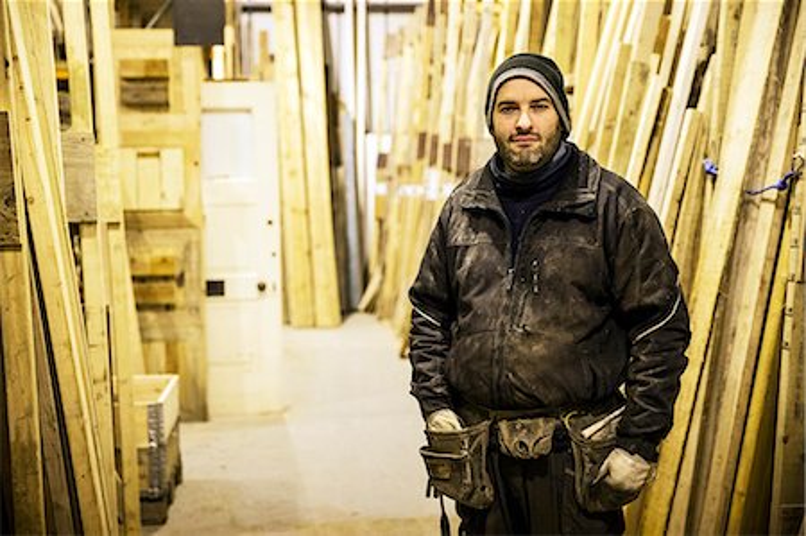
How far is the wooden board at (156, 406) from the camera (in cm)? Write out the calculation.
Opposite edges: (152, 374), (152, 447)
Real span: about 30.8 cm
Span in pixels = 447 - 374 = 73 px
Focal length: about 930 px
Distance = focal length * real span / span in pixels = 930 * 30.8 / 73 = 392.4 cm
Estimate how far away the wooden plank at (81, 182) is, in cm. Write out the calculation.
Opposite edges: (77, 132), (84, 223)
Real span: about 30.2 cm
Span in pixels = sqrt((84 - 77)^2 + (223 - 132)^2) = 91 px
Distance = focal length * real span / span in pixels = 930 * 30.2 / 91 = 308.6 cm
